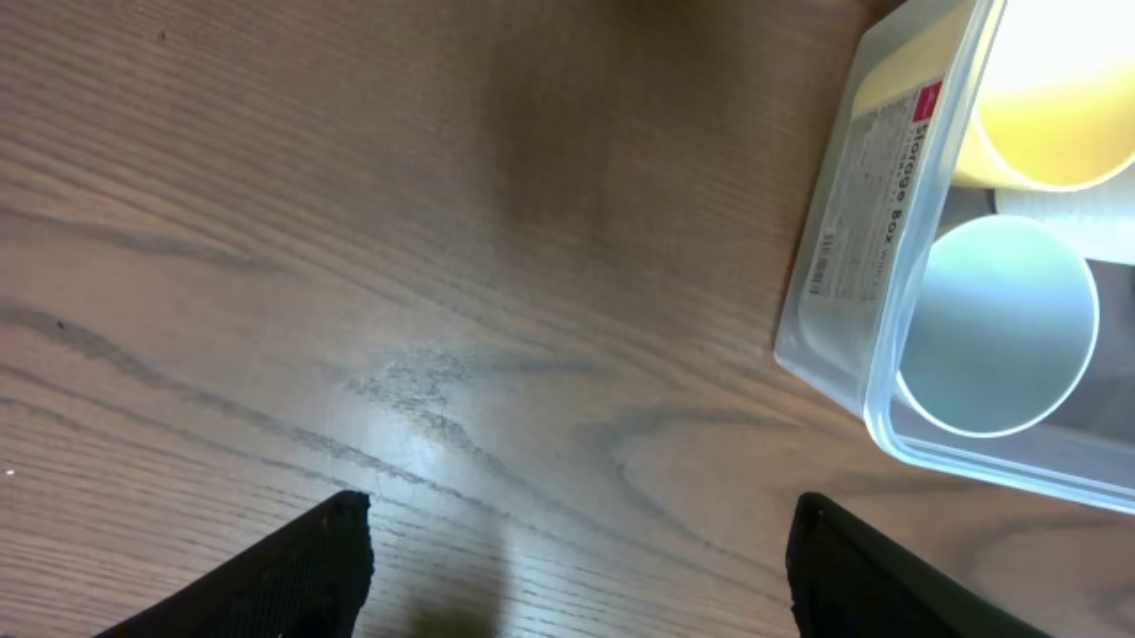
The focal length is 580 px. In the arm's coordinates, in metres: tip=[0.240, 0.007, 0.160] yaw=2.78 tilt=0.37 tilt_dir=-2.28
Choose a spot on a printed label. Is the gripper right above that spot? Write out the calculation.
Printed label: at (869, 201)
Going straight down, the gripper lands at: (521, 352)
Offset right in the picture ≈ 0.123 m
Offset up in the picture ≈ 0.065 m
Picture right, in the arm's axes = (cos(yaw), sin(yaw)) = (cos(2.78), sin(2.78)) = (-0.935, 0.354)
Picture up, in the arm's axes = (-sin(yaw), cos(yaw)) = (-0.354, -0.935)
Move = offset right × picture right + offset up × picture up = 0.123 × (-0.935, 0.354) + 0.065 × (-0.354, -0.935) = (-0.138, -0.017) m
Target = tip + move = (0.240, 0.007) + (-0.138, -0.017) = (0.102, -0.010) m
Length of the move = √((-0.138)² + (-0.017)²) = 0.139 m
Lined up (within 0.02 m)? 0.139 ≥ 0.02, so no
